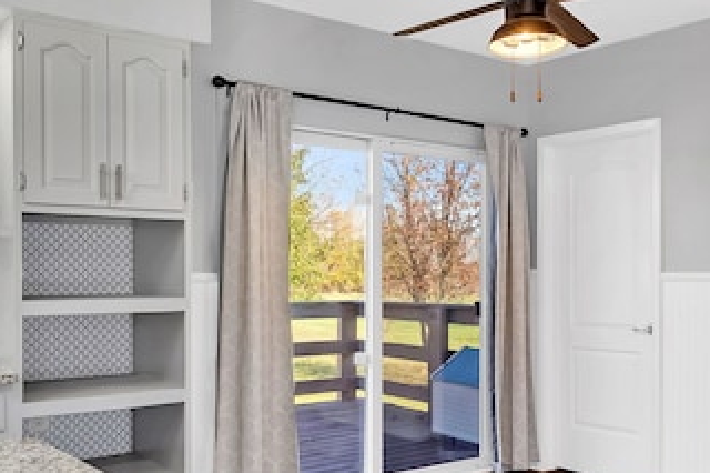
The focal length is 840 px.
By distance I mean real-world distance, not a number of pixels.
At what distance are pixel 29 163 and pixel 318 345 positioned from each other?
5.85 feet

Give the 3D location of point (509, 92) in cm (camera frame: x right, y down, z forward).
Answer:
(99, -92, 539)

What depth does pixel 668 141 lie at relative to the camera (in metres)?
4.52

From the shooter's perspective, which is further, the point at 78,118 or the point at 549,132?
the point at 549,132

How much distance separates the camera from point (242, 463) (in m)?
4.10

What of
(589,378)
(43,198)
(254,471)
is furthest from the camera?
(589,378)

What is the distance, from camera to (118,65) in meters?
3.59

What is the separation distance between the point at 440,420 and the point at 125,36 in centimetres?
281

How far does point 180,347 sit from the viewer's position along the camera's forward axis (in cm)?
370

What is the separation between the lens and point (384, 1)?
14.2ft

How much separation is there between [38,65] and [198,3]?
0.70 metres

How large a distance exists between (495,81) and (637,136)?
101cm

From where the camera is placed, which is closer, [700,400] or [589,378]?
[700,400]

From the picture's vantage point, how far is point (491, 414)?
5160 mm

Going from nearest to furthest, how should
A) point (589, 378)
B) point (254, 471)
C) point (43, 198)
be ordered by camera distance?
point (43, 198), point (254, 471), point (589, 378)

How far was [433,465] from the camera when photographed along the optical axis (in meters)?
5.02

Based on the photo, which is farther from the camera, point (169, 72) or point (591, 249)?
point (591, 249)

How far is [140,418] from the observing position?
13.2 ft

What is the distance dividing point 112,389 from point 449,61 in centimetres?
275

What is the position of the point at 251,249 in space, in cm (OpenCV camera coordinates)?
(-48, 7, 419)

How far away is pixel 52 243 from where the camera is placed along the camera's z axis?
3911 millimetres

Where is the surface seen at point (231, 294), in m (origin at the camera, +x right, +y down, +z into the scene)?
(-0.57, 0.28, 4.16)

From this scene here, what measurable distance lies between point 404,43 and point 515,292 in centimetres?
161
